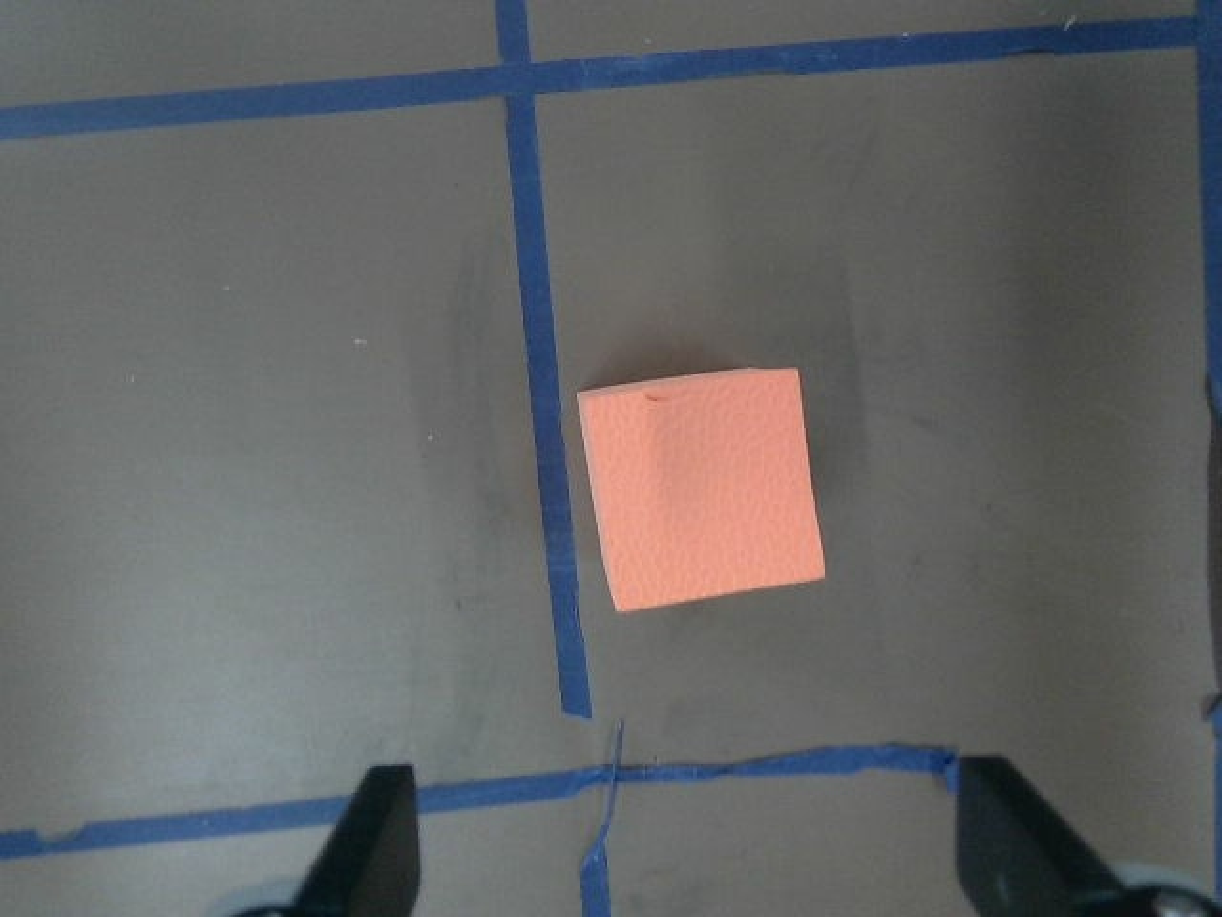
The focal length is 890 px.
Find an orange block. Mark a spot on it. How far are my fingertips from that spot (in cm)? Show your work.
Where the fingertips would meet: pixel (680, 781), depth ≈ 16.0 cm
Orange block: pixel (697, 459), depth ≈ 24.3 cm
Forward = object depth - fingertip depth = 24.3 - 16.0 = 8.3 cm
Right of the fingertips ≈ 1.1 cm
Down from the fingertips ≈ -5.8 cm
Straight-line distance = √(forward² + right² + down²) = √(8.3² + 1.1² + (-5.8)²) = 10.2 cm
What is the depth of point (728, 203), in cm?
29.5
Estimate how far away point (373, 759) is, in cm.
31.0
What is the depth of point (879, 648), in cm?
31.6
